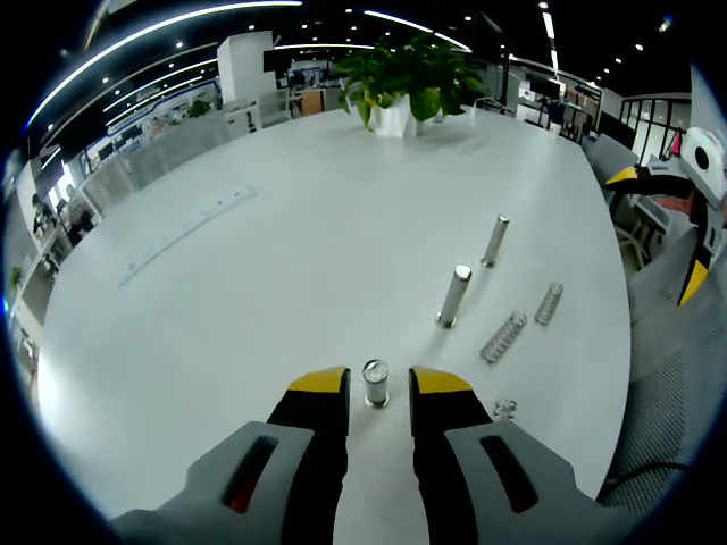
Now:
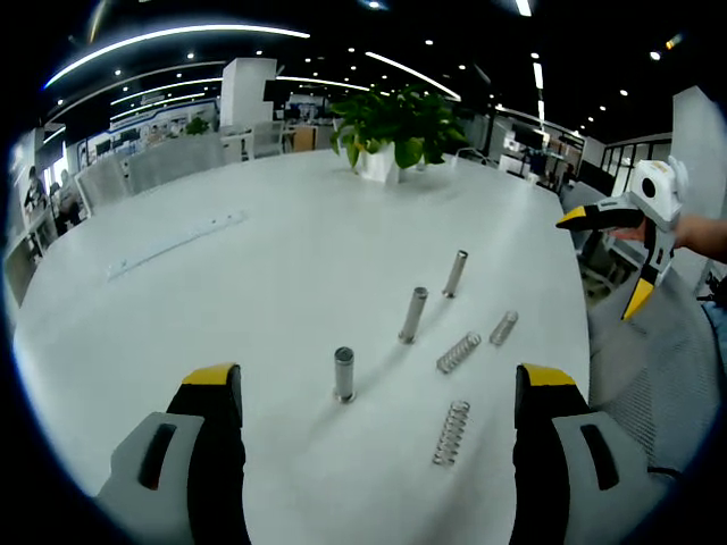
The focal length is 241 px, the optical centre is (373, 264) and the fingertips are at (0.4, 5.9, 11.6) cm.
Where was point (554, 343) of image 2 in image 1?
[598, 318]
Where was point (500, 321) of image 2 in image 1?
[545, 296]
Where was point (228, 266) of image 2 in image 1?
[240, 250]
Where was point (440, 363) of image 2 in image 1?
[484, 353]
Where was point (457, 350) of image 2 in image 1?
[502, 335]
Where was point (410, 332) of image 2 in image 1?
[450, 316]
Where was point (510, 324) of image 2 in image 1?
[556, 298]
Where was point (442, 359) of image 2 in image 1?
[486, 347]
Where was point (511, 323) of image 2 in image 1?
[557, 297]
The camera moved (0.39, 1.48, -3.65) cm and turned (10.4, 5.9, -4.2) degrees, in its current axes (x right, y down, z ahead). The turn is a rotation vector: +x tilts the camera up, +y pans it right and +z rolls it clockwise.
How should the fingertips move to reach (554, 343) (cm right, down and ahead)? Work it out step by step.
Match in image 1: (598, 318)
Lens distortion: too large to triangulate
Depth by eye: about 21.3 cm
Right of the camera: about 21.4 cm
Down from the camera: about 9.3 cm
From the fingertips = (right, down, depth) - fingertips = (21.4, 9.3, 21.3) - (0.4, 5.9, 11.6) = (21.0, 3.4, 9.7) cm
Would closing now pinch that exact spot? no
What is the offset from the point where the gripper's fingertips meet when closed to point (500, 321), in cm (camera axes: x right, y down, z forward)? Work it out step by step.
Match in image 1: (545, 296)
Lens distortion: significant, but it mostly cancels in the depth
Corrected for the turn = (545, 296) rotated by (-10.4, -5.9, 4.2) degrees = (512, 350)
Disparity in y = 350 - 321 = 29 px
Pixels from centre = 350 - 264 = 86 px
Depth = (focal length * move down - pixels from centre * move ahead) / disparity = (241 * 1.48 - 86 * (-3.65)) / 29 = (356.68 - (-313.9)) / 29 = 670.58 / 29 = 23.1 cm
Right of the camera: about 13.8 cm
Down from the camera: about 6.2 cm
From the fingertips = (right, down, depth) - fingertips = (13.8, 6.2, 23.1) - (0.4, 5.9, 11.6) = (13.4, 0.3, 11.5) cm
Would closing now pinch that exact spot? no
